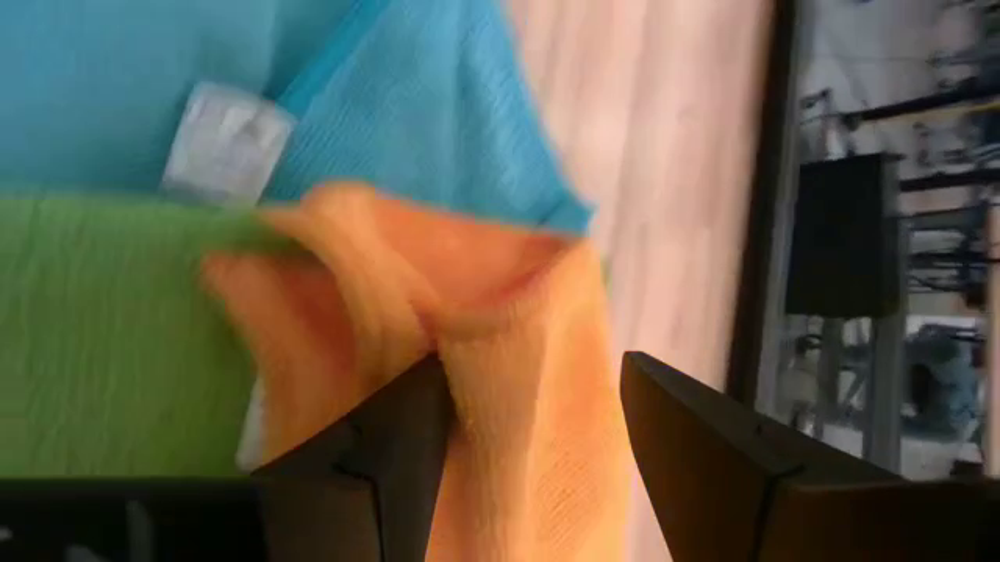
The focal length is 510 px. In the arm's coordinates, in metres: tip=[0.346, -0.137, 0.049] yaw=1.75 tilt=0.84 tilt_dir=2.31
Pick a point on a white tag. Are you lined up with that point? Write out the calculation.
White tag: pixel (235, 131)
Where the gripper would land if it went straight down: (541, 369)
Error right in the picture ~ -0.052 m
Error up in the picture ~ 0.050 m
Picture right, in the arm's axes = (cos(yaw), sin(yaw)) = (cos(1.75), sin(1.75)) = (-0.178, 0.984)
Picture up, in the arm's axes = (-sin(yaw), cos(yaw)) = (-0.984, -0.178)
Move = error right * picture right + error up * picture up = -0.052 * (-0.178, 0.984) + 0.050 * (-0.984, -0.178) = (-0.040, -0.060) m
Target = tip + move = (0.346, -0.137) + (-0.040, -0.060) = (0.306, -0.197) m
Distance to move = sqrt((-0.040)**2 + (-0.060)**2) = 0.072 m
Lined up (within 0.02 m)? 0.072 >= 0.02, so no
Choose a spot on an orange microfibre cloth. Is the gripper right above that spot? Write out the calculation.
Orange microfibre cloth: pixel (428, 281)
Where the gripper would land if it went straight down: (541, 369)
Error right in the picture ~ -0.013 m
Error up in the picture ~ 0.020 m
Picture right, in the arm's axes = (cos(yaw), sin(yaw)) = (cos(1.75), sin(1.75)) = (-0.178, 0.984)
Picture up, in the arm's axes = (-sin(yaw), cos(yaw)) = (-0.984, -0.178)
Move = error right * picture right + error up * picture up = -0.013 * (-0.178, 0.984) + 0.020 * (-0.984, -0.178) = (-0.017, -0.016) m
Target = tip + move = (0.346, -0.137) + (-0.017, -0.016) = (0.329, -0.153) m
Distance to move = sqrt((-0.017)**2 + (-0.016)**2) = 0.023 m
Lined up (within 0.02 m)? 0.023 >= 0.02, so no
